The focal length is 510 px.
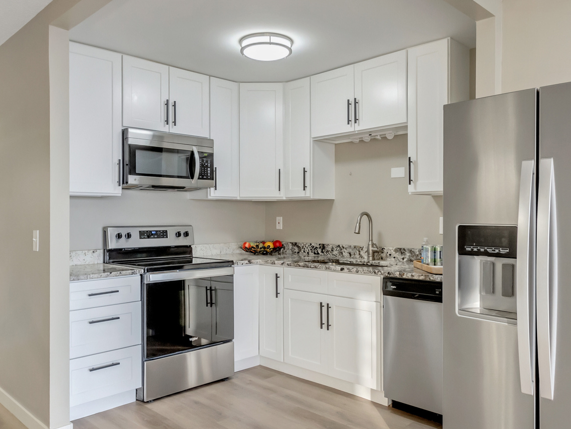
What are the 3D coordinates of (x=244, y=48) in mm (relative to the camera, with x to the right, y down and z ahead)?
(-262, -1068, 3320)

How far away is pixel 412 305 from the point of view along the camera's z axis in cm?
313

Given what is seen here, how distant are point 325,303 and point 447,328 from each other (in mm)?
1568

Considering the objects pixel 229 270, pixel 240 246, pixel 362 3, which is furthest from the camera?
pixel 240 246

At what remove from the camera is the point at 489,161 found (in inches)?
79.6

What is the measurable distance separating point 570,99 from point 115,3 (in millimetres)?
2273

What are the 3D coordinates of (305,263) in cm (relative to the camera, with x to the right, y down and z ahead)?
(16, 38, 394)

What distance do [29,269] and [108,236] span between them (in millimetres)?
899

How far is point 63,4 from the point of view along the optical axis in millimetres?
2672

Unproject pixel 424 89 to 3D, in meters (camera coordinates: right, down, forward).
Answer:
(0.92, -0.83, 3.39)

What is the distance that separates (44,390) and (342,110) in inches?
107

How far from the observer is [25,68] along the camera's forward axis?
10.3ft

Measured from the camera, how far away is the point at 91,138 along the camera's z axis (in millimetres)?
3517

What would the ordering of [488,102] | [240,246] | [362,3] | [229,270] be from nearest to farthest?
[488,102] → [362,3] → [229,270] → [240,246]

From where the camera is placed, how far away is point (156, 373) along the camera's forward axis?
3468 millimetres

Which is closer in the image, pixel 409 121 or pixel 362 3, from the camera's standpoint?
pixel 362 3

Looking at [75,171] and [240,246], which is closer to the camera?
[75,171]

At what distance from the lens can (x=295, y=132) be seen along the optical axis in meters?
4.33

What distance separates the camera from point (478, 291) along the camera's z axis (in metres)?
2.13

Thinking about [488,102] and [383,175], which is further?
[383,175]

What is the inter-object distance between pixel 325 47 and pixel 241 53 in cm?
59

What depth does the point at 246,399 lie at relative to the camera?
11.3ft

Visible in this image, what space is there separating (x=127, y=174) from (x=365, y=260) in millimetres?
1949
